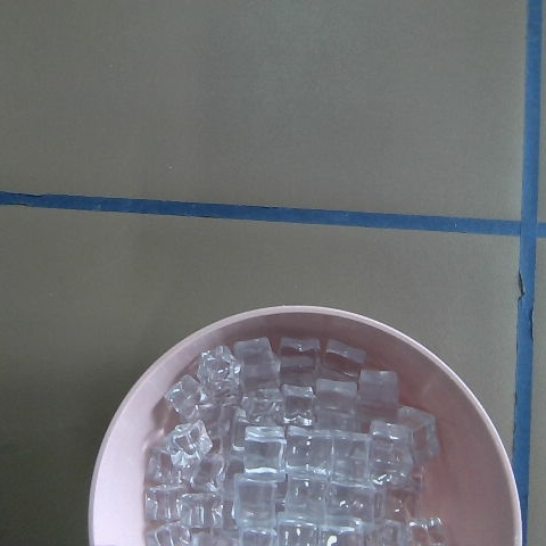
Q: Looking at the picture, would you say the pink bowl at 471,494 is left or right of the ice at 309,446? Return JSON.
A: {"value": "right"}
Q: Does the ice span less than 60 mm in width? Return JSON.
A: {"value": true}
